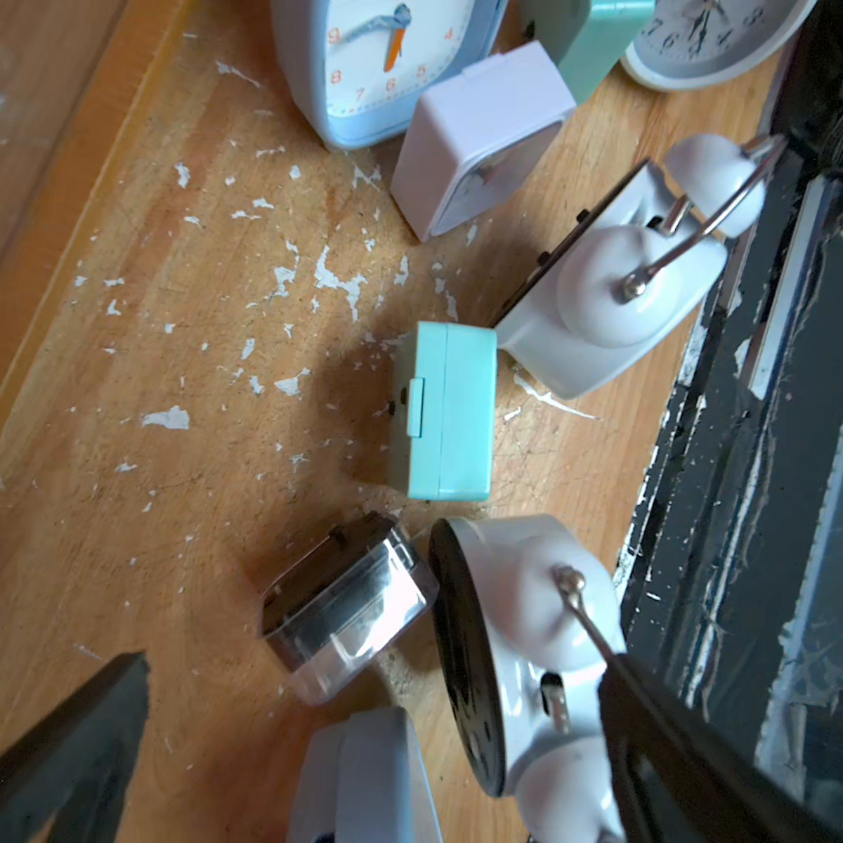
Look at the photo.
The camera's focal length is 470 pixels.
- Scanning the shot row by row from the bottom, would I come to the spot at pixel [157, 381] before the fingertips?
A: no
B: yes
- A
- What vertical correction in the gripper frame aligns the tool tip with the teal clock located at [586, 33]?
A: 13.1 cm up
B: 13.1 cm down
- A
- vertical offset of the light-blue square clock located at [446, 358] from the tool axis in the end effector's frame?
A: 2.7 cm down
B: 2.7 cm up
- B
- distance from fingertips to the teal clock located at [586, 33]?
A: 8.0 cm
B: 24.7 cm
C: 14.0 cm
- B
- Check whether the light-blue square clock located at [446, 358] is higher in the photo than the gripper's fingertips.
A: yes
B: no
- A
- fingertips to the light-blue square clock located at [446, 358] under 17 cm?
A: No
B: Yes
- B
